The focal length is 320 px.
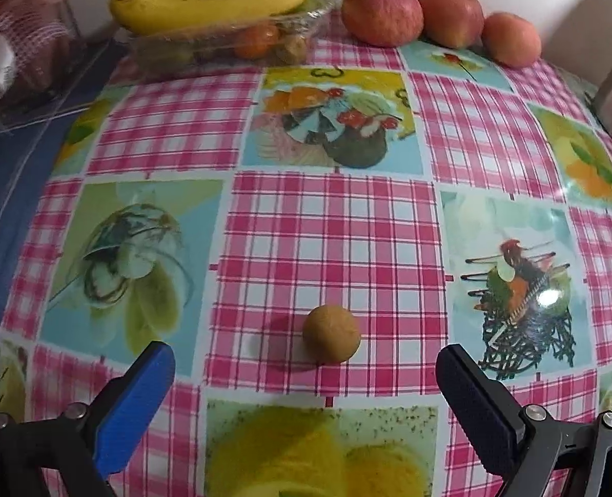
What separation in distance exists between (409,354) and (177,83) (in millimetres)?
268

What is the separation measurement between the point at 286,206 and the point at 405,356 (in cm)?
10.3

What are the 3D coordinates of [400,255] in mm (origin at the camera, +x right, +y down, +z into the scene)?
(51, 4, 165)

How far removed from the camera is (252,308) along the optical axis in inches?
6.08

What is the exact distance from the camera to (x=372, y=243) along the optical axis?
0.552 feet

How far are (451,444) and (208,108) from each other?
0.264 m

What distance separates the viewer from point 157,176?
0.612 feet

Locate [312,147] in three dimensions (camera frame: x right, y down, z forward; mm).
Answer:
(4, -64, 193)

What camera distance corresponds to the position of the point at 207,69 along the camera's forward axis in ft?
0.764

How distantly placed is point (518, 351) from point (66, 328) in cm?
26.6

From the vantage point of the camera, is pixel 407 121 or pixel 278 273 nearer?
pixel 278 273

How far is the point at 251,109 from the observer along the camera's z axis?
0.208 metres

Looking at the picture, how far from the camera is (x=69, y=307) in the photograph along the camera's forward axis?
0.496 ft

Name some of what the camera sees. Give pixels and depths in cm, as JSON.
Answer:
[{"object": "small brown fruit", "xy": [331, 333], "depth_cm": 12.8}, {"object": "checked tablecloth", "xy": [328, 229], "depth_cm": 17.1}]

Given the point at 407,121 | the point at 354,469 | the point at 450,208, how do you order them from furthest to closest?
the point at 407,121 > the point at 450,208 > the point at 354,469

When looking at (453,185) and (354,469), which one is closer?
(354,469)

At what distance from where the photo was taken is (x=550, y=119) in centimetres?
22.0

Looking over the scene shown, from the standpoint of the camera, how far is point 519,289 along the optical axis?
156 mm
